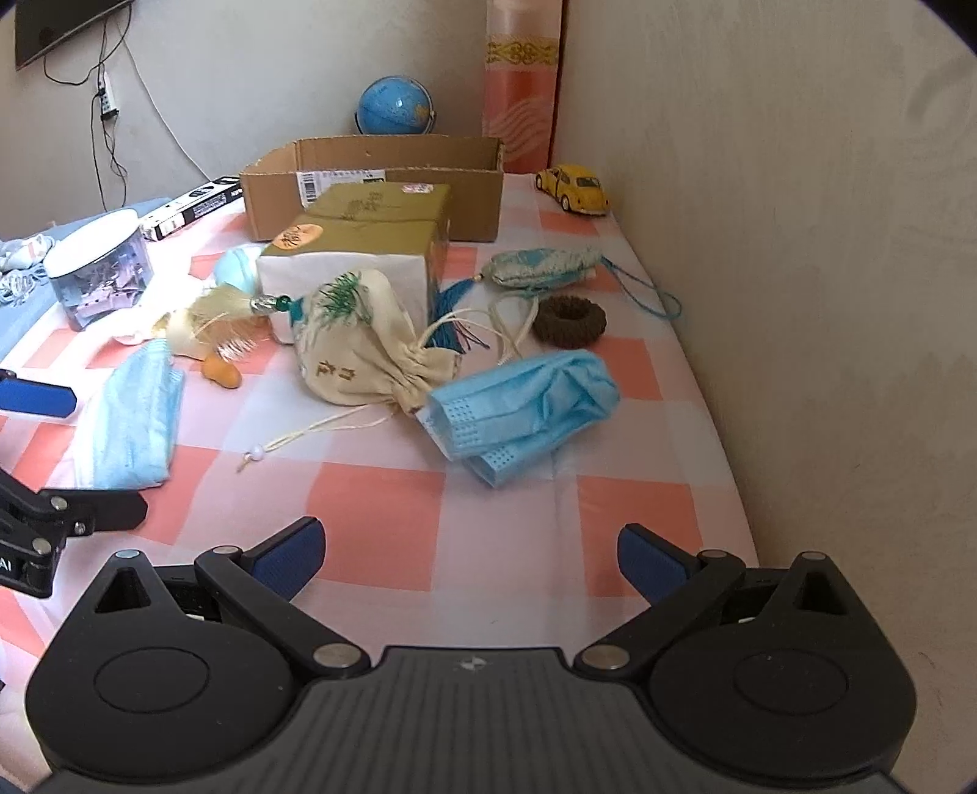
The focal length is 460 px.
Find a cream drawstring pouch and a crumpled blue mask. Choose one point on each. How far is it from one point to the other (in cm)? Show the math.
Cream drawstring pouch: pixel (361, 349), depth: about 21.0 cm
Crumpled blue mask: pixel (526, 407), depth: about 18.2 cm
Difference across the image: about 7.9 cm
Depth difference = 21.0 - 18.2 = 2.8 cm
Distance = sqrt(difference across the image^2 + depth difference^2) = sqrt(7.9^2 + 2.8^2) = 8.4 cm
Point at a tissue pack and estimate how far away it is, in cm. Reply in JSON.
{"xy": [361, 245], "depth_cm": 21.9}
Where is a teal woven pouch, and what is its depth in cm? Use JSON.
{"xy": [541, 266], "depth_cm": 28.6}
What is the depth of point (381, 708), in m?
0.046
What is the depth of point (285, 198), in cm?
33.0
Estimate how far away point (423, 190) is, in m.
0.284
